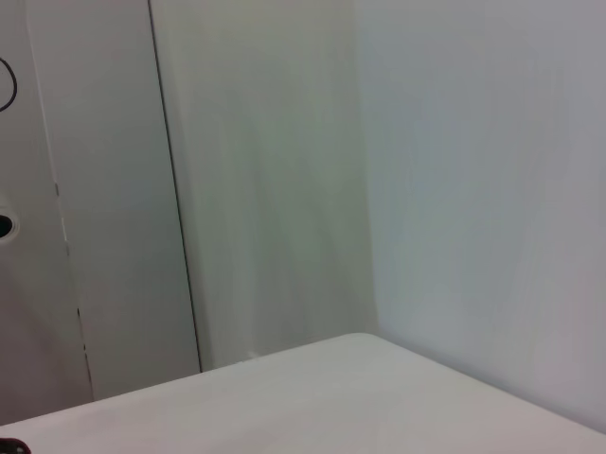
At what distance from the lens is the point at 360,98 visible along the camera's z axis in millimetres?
720

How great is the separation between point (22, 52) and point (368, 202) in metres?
1.292

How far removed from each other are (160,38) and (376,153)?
120.0 centimetres

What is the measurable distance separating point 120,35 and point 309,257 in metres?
0.982

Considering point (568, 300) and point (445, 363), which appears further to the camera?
point (445, 363)

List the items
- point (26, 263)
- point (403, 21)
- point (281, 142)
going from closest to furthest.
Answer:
point (403, 21)
point (281, 142)
point (26, 263)

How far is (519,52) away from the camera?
19.92 inches

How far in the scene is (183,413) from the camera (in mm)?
605

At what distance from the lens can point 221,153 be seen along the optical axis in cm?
146.3

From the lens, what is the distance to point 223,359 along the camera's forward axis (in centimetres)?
173.9

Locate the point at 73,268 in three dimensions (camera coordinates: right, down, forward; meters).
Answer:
(-0.699, 0.117, 1.711)

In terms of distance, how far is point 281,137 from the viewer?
1187 millimetres

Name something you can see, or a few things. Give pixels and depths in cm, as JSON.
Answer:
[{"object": "white tabletop", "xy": [331, 398], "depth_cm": 61.0}]

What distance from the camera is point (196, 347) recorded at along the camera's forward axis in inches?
74.69

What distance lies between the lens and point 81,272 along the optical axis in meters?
1.723

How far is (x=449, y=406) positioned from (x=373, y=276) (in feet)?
0.765

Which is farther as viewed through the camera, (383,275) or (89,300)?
(89,300)

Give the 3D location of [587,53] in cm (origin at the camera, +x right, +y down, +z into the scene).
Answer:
(21.7, -13.7, 45.1)
